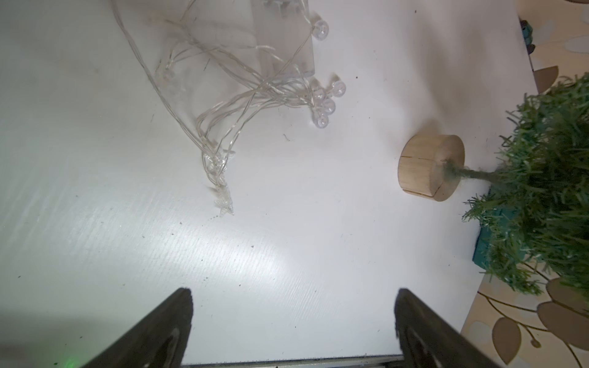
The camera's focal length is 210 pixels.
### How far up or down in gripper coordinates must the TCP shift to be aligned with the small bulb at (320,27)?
Up 12.9 centimeters

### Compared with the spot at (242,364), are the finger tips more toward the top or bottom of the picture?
Top

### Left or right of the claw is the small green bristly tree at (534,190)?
Right

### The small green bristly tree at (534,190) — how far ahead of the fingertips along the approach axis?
12.4 centimeters

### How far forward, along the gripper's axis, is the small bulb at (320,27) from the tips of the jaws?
20.5 centimeters

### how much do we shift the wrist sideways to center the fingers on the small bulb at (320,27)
Right 2.8 centimeters

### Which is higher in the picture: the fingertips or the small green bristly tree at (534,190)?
The small green bristly tree at (534,190)

